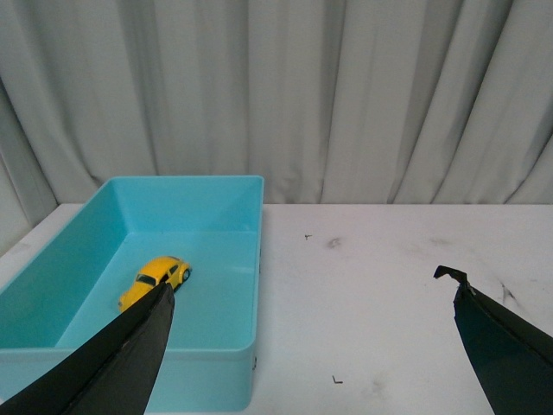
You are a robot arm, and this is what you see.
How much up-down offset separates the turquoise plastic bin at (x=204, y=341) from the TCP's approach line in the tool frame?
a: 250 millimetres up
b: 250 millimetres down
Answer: b
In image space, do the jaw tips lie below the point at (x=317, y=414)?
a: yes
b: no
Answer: b
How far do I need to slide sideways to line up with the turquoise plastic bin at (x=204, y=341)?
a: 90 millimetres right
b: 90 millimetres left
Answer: b
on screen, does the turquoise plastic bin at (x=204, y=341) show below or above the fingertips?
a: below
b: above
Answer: a
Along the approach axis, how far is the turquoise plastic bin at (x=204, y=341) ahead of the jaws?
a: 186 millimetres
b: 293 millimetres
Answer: a
